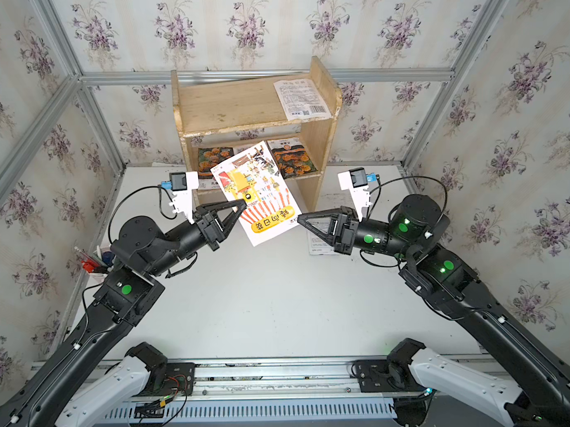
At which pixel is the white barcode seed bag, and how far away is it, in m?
(298, 97), 0.782 m
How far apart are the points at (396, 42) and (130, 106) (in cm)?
89.4
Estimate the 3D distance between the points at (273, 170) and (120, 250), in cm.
28.9
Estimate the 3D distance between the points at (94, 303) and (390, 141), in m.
1.136
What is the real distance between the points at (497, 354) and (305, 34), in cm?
86.7
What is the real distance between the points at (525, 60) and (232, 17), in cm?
77.5
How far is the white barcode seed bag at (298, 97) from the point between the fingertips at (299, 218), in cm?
36.4
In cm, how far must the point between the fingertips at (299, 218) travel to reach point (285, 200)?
4.2
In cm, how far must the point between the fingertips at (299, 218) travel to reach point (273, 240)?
6.6
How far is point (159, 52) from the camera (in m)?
0.924
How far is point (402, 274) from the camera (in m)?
0.502
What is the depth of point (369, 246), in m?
0.524
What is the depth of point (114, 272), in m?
0.503
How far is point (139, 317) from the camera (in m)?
0.490
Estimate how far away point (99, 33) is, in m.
0.874
